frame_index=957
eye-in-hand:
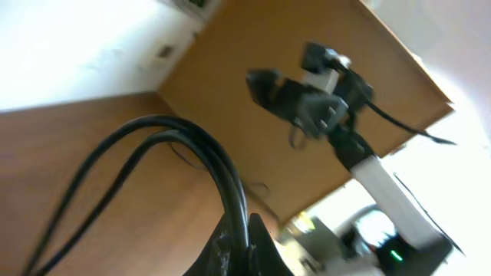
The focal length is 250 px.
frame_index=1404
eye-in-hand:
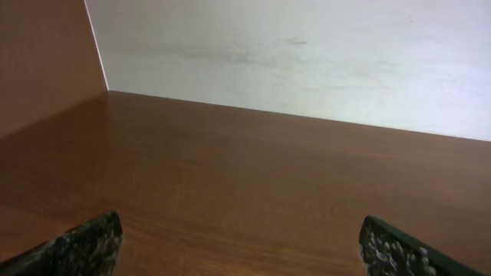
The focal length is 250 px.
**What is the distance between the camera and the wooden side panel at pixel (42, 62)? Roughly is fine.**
Roughly 52 cm

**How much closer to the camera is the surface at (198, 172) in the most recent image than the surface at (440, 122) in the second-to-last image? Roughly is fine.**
51 cm

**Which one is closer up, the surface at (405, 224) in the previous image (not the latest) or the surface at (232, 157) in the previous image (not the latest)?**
The surface at (405, 224) in the previous image (not the latest)

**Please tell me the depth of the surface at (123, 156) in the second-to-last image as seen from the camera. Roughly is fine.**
Roughly 71 cm

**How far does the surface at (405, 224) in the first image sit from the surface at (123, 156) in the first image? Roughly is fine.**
Roughly 69 cm

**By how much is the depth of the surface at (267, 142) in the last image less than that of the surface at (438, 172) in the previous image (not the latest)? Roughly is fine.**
155 cm

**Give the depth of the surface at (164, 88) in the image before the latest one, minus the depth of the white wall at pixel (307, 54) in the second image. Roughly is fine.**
56 cm

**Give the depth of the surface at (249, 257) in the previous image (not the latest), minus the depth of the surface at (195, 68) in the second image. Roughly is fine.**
-57 cm

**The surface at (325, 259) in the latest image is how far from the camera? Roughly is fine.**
Roughly 28 cm

